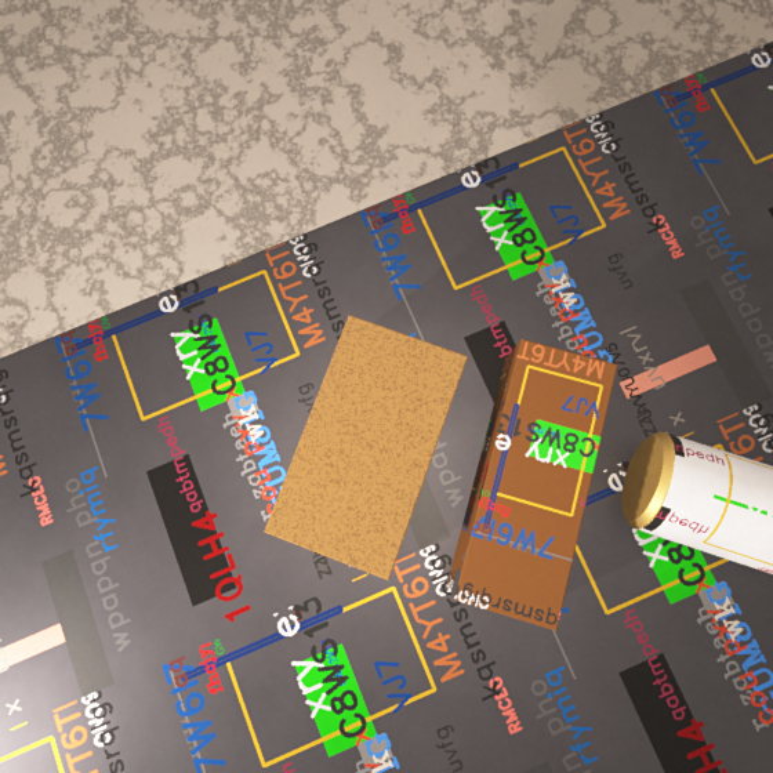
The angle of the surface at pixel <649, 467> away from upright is 0°.
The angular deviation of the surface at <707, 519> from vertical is 61°.
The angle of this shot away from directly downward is 10°.
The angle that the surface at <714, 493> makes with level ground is 0°.
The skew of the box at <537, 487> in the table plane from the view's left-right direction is 74°.
